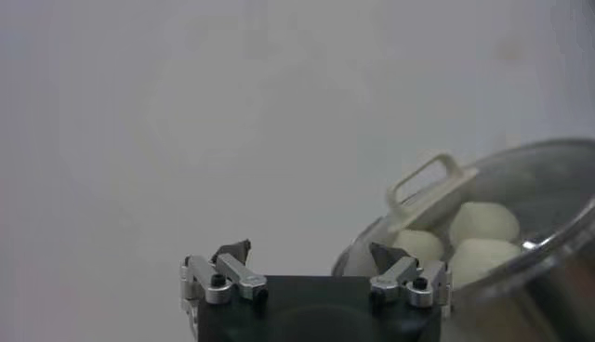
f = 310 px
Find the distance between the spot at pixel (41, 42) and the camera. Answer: ~62.4 cm
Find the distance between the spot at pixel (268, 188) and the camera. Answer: ~64.2 cm
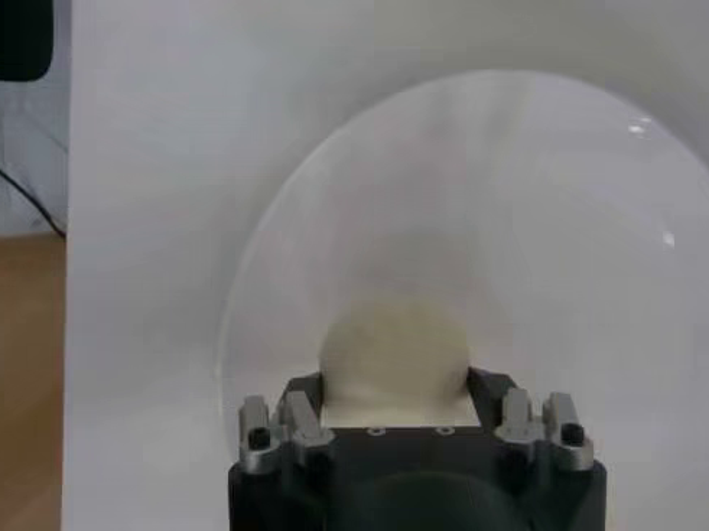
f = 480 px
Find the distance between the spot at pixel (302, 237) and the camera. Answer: ~24.5 cm
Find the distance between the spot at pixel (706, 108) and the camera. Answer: ~28.6 cm
